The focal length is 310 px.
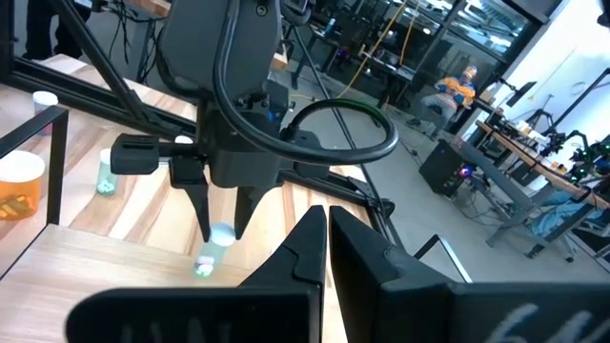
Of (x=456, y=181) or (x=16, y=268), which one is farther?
(x=456, y=181)

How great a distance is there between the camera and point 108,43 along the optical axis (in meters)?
1.499

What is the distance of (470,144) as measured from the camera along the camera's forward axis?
3.568 m

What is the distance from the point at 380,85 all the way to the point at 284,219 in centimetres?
396.2

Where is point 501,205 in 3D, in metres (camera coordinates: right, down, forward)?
(2.097, 0.381, 3.252)

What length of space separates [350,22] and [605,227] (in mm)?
3709

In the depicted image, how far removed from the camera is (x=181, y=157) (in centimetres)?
25.4

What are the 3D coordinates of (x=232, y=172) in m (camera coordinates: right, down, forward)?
(-0.048, 0.003, 0.215)

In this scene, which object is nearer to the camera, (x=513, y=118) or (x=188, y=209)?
(x=188, y=209)

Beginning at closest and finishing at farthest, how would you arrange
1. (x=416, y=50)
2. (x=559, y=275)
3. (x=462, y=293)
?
(x=462, y=293) → (x=559, y=275) → (x=416, y=50)

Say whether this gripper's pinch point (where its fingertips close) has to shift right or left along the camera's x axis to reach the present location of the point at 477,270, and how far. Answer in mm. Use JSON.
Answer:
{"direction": "right", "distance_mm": 1333}

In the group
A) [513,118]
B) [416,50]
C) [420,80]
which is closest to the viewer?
[513,118]

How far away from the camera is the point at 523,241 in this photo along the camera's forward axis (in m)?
3.269

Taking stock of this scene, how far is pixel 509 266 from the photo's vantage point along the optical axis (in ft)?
8.771

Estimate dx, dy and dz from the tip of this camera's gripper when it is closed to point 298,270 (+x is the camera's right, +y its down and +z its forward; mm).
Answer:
(-11, 2, -46)

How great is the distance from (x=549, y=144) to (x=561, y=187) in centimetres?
70.1

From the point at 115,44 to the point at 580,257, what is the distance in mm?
5001

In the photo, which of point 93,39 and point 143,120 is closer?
point 93,39

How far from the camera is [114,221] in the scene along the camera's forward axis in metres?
0.396

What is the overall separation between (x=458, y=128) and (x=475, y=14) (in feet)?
4.840

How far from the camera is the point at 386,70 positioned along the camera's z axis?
13.035 feet

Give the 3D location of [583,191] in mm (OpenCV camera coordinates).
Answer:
(2349, 184, 2574)

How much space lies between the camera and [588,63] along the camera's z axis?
11.204 feet

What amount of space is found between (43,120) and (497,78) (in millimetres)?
4713

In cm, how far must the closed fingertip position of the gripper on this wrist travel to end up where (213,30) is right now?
12.1

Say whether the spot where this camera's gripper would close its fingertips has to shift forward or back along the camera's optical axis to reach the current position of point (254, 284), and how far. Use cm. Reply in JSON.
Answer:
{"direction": "back", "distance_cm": 5.2}

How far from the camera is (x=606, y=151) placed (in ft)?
8.986
